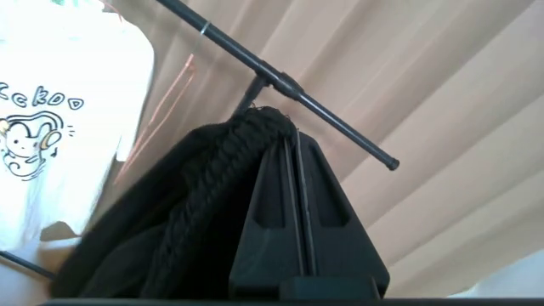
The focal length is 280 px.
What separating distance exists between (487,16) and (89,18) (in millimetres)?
801

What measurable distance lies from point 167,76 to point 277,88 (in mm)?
367

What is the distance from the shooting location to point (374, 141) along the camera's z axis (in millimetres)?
745

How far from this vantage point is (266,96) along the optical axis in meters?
0.71

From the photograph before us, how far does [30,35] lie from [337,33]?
60.1 centimetres

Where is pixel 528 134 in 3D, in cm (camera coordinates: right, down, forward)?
(63.9, -4.6, 68.1)

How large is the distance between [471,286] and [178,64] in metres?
1.18

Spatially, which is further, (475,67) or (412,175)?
(412,175)

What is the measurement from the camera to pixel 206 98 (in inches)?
29.04

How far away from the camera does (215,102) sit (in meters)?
0.74

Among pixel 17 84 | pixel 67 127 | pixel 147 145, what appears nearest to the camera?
pixel 17 84

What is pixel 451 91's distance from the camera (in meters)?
0.65

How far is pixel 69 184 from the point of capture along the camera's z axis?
2.691 ft

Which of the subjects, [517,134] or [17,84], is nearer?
[17,84]

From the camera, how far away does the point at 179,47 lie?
0.66m

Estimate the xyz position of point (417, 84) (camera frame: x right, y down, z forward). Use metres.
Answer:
(0.353, -0.166, 0.662)

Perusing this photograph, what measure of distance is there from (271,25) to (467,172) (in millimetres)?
642

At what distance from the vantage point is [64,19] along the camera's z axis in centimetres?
50.1

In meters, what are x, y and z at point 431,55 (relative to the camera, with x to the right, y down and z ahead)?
(0.366, -0.223, 0.627)

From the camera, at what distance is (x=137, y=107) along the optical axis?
716mm

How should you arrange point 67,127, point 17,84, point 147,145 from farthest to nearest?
point 147,145 > point 67,127 > point 17,84

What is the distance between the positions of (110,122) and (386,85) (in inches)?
27.84
